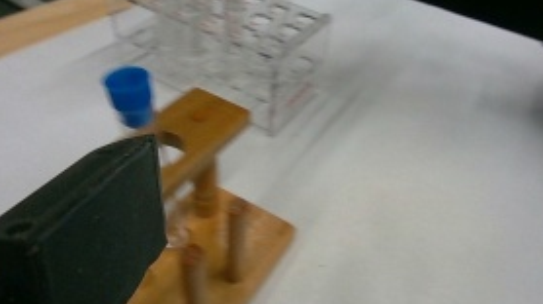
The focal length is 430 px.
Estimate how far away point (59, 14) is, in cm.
45.3
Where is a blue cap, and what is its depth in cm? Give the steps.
Location: (125, 82)
Edge pixels: (125, 66), (132, 126)
Span in pixels = sqrt((132 - 125)^2 + (126 - 66)^2) = 60 px
True span ≈ 2.3 cm
Depth = focal length * true span / span in pixels = 430 * 2.3 / 60 = 16.5 cm
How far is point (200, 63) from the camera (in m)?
0.323
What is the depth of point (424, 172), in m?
0.320
